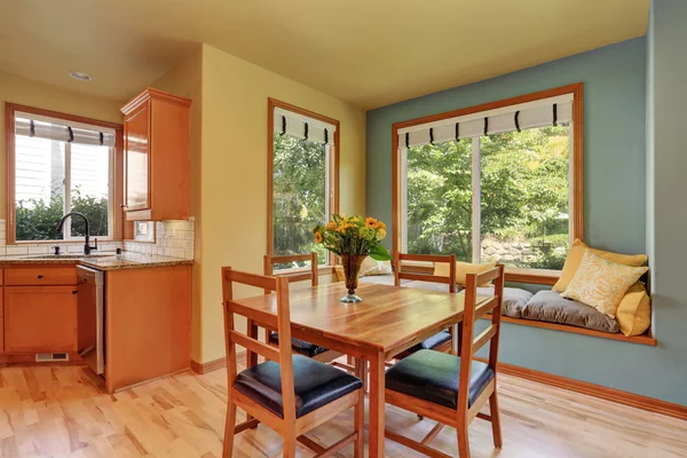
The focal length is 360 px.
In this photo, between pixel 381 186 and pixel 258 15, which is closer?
pixel 258 15

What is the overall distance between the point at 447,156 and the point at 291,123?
1719mm

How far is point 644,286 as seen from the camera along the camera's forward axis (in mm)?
2473

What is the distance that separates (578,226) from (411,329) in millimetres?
2387

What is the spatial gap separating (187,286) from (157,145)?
1.16 meters

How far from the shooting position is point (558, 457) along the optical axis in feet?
5.91

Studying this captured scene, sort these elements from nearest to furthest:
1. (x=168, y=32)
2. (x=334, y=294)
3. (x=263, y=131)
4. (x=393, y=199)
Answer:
(x=334, y=294), (x=168, y=32), (x=263, y=131), (x=393, y=199)

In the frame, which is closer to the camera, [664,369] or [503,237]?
[664,369]

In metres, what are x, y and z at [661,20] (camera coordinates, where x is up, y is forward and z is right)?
(1.31, 2.25, 1.99)

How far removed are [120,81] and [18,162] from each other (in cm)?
124

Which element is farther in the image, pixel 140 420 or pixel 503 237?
pixel 503 237

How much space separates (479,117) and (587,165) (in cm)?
108

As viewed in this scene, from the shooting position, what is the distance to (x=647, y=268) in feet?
8.05

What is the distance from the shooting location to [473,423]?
2.10m

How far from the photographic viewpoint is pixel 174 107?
115 inches

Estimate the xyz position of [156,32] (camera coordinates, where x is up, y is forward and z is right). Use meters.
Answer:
(1.46, 2.66, -1.39)

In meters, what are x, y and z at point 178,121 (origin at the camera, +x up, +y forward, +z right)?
(0.88, 2.96, -1.36)

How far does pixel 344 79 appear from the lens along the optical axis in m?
3.59

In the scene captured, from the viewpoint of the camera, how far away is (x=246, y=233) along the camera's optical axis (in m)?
3.19

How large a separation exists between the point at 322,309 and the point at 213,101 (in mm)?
2094

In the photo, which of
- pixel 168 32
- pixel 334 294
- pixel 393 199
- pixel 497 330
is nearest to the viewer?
pixel 497 330

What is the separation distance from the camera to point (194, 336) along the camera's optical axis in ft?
9.61

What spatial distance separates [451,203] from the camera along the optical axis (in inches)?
153
